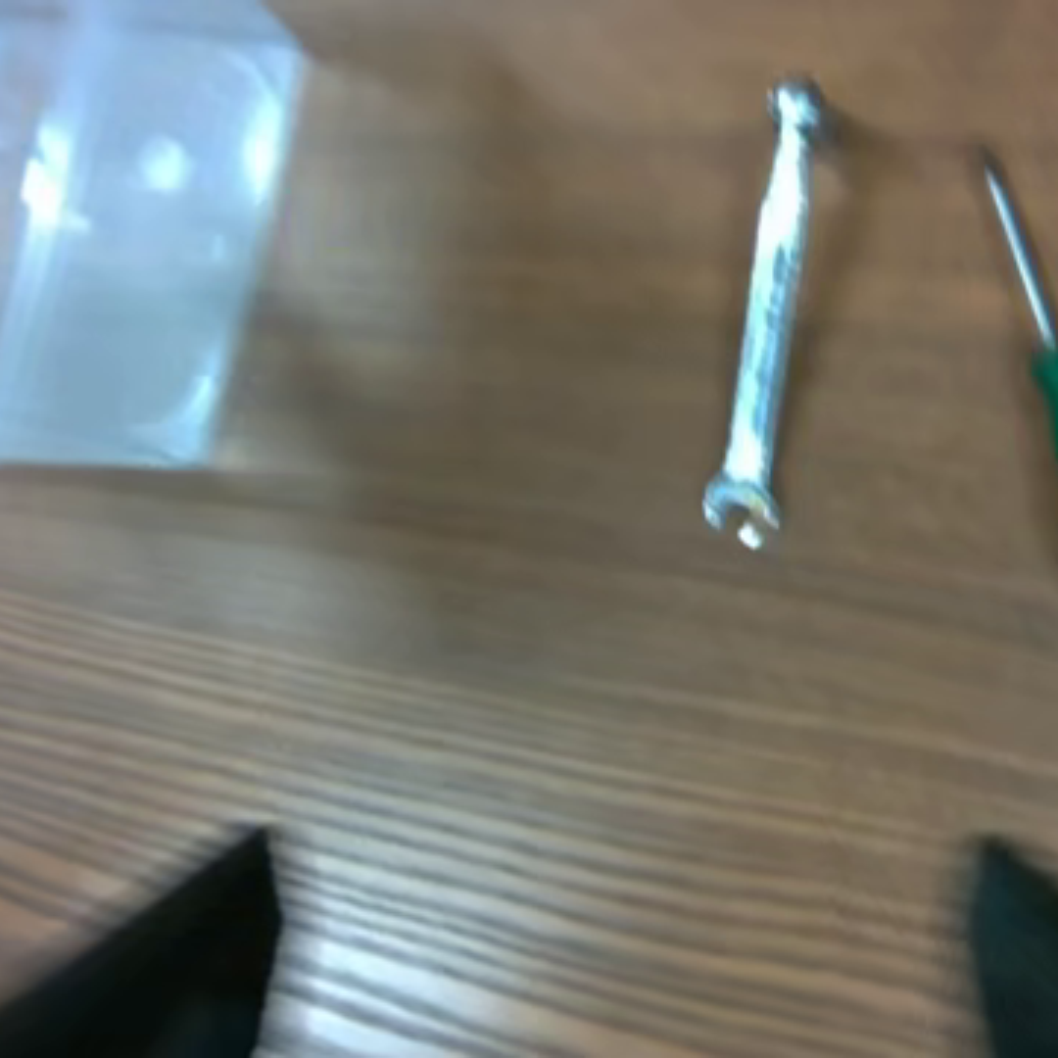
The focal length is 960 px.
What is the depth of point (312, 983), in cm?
32.2
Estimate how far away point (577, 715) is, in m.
0.30
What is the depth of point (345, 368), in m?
0.33
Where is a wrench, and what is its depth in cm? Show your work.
Position in the image: (739, 498)
Edges: (738, 540), (798, 77)
Size in the image = √((798 - 738)² + (540 - 77)²) = 467 px
True size ≈ 13.1 cm
Depth = focal length × true size / size in the image = 960 × 13.1 / 467 = 26.9 cm
